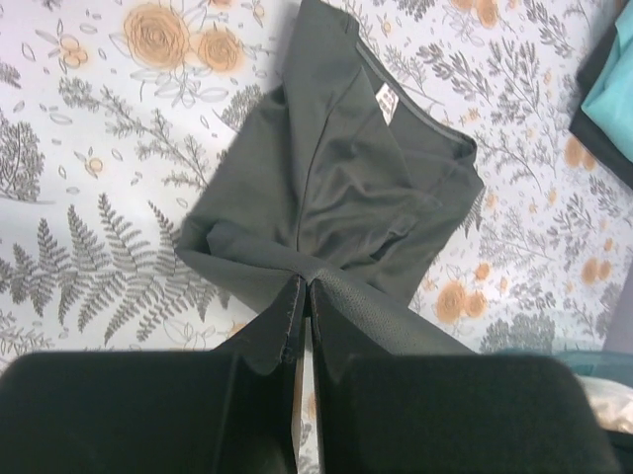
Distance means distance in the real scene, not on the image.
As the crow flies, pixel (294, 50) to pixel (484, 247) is 11.6 in.
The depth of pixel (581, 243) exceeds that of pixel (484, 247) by 3.7 in.
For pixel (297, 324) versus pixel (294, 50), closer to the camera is pixel (297, 324).
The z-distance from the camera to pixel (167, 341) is 11.2 in.
